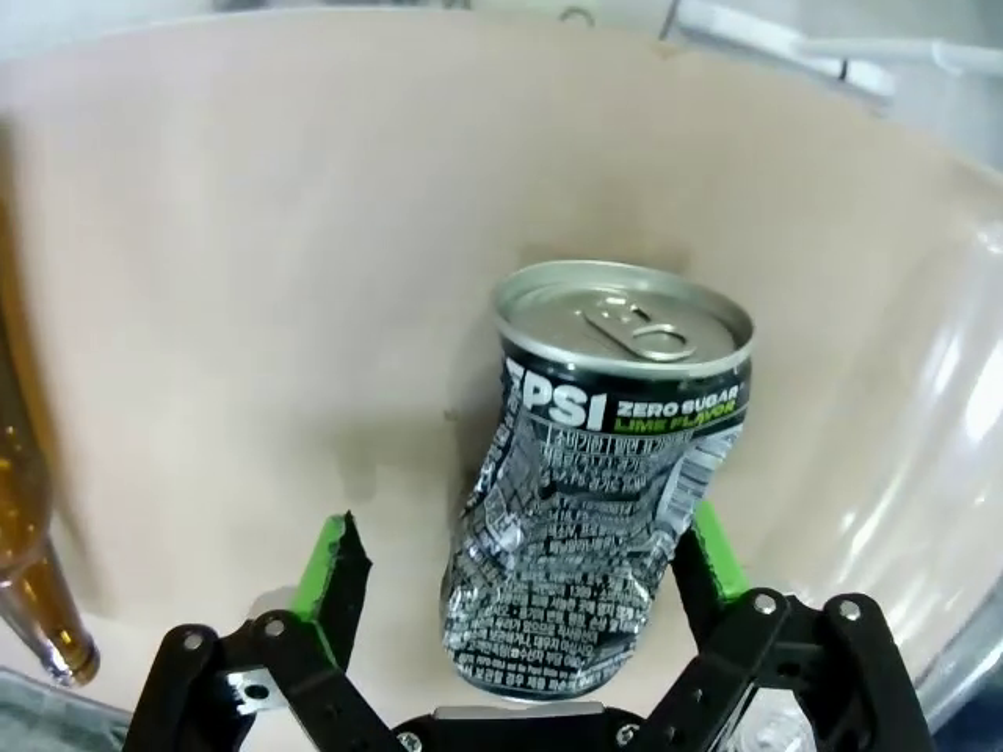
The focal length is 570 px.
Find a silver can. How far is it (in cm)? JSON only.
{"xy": [629, 372], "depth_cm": 8.9}
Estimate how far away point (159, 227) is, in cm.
11.1
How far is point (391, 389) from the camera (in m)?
0.133
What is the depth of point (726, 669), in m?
0.076
